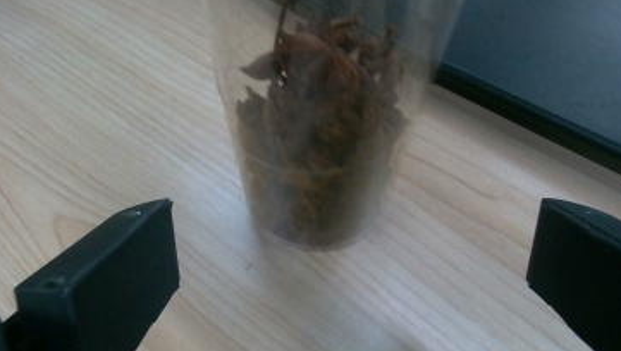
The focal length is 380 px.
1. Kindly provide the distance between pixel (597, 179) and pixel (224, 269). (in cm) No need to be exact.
18 cm
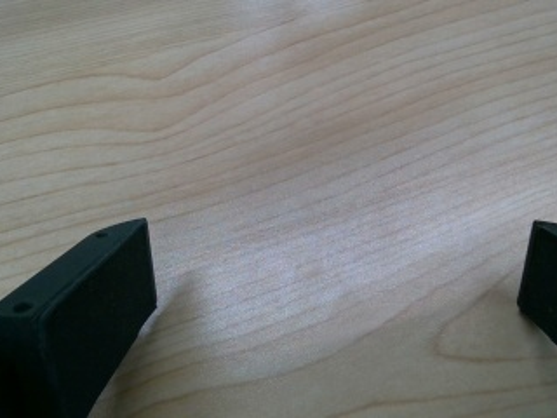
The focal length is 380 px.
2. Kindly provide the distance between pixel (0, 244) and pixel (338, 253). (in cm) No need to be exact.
10 cm
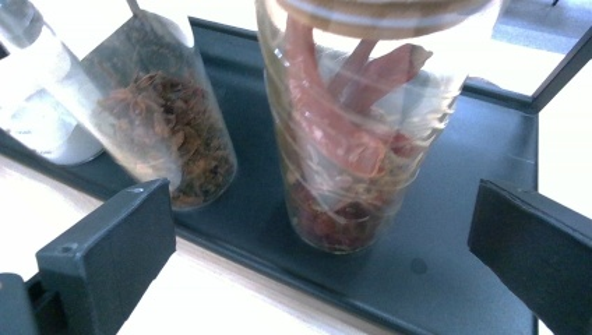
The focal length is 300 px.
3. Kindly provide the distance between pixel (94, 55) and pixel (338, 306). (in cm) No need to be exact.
16 cm
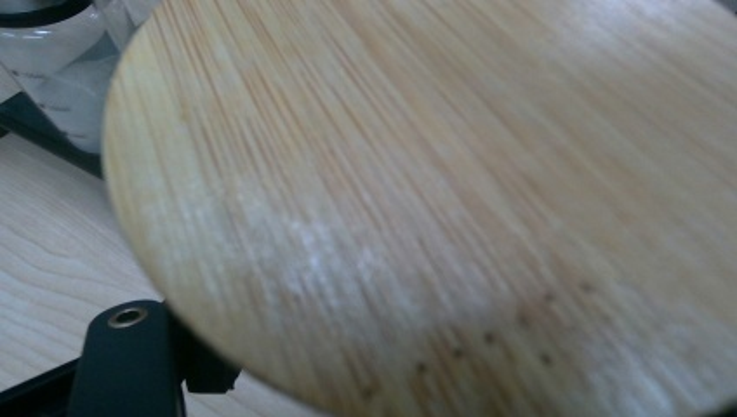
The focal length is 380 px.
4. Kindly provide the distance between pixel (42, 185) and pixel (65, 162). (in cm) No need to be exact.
2 cm
